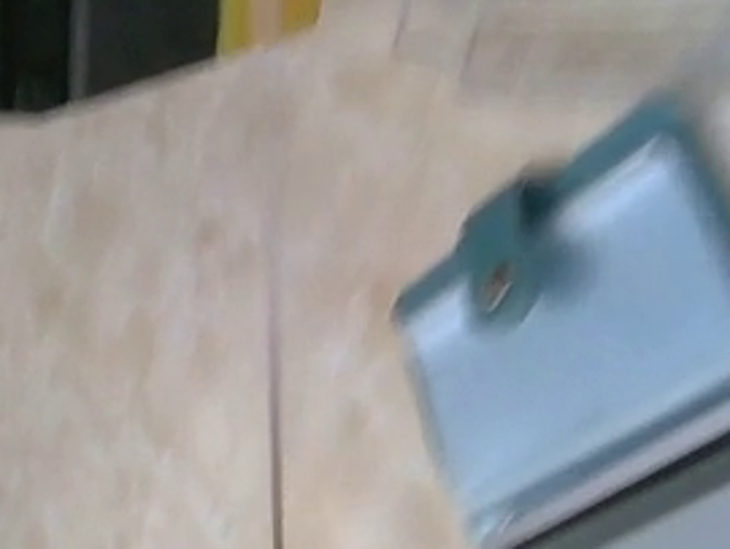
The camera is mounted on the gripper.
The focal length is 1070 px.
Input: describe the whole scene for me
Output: A blue and teal wallet-like case with a snap strap is on the right, over a mottled beige surface with a dark seam running through it. Dark areas and a yellow-orange patch show along the top left. The whole shot is blurry.
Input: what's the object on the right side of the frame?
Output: It looks like a light blue wallet or small organizer with a teal edge and a snap-closure strap.
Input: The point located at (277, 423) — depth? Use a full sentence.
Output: The point located at (277, 423) has a depth from the camera of 36.3 centimeters.
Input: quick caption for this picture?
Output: A blurry close-up of a blue wallet-like case with a snap strap over a mottled beige surface.
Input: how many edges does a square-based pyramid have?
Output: 8 edges
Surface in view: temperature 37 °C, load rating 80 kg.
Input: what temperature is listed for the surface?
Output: 37 °C
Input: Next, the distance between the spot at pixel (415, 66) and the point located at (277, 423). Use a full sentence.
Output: From the spot at pixel (415, 66) to the point located at (277, 423) it is 12.7 centimeters.
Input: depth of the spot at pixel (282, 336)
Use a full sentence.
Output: Seen from the camera, the spot at pixel (282, 336) lies at a depth of 36.7 centimeters.
